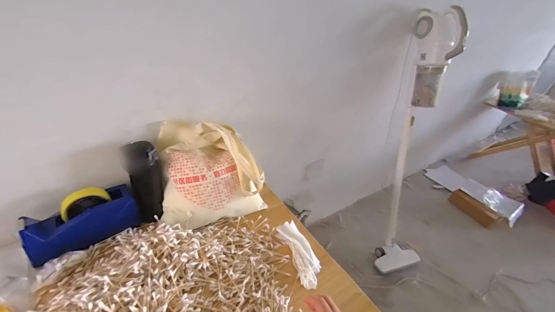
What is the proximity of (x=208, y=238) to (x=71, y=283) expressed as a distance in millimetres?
270

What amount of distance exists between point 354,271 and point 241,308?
0.852 m

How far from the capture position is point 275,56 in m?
1.149

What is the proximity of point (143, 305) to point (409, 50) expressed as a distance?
107.9cm

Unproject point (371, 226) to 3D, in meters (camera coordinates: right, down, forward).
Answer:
(0.475, 0.357, 1.294)

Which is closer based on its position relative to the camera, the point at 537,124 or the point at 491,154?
the point at 537,124

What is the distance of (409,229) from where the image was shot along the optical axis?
1.474m

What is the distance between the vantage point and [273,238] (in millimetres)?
668

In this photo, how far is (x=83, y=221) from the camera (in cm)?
55.7

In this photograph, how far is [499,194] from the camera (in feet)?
5.261

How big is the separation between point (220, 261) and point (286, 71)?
854 millimetres

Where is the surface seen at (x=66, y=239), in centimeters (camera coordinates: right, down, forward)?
(-44.4, 17.6, 54.0)

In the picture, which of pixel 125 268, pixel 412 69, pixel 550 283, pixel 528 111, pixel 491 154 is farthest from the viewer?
pixel 491 154

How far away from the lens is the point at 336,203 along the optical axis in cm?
127.5

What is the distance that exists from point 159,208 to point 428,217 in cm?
148.2

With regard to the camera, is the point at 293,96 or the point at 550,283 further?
the point at 550,283

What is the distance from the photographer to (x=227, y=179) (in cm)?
64.9

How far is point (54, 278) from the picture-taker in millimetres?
488

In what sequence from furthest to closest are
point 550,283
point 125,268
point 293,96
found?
1. point 550,283
2. point 293,96
3. point 125,268

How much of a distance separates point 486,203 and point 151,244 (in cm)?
188.3

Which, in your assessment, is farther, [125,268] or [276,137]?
[276,137]

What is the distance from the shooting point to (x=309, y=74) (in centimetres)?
109.6

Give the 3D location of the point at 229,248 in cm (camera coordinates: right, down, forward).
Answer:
(-11.7, 22.5, 61.7)
